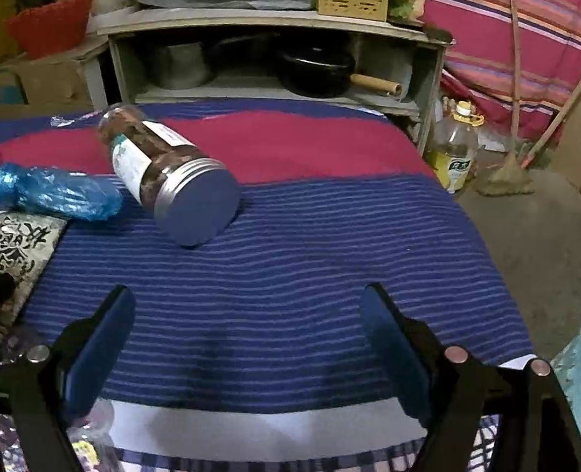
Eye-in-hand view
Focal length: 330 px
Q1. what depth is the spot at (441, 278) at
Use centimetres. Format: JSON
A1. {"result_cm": 19.9}

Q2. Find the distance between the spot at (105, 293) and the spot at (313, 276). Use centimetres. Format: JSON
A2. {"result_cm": 12.9}

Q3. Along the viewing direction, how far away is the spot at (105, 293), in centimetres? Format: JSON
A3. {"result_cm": 18.1}

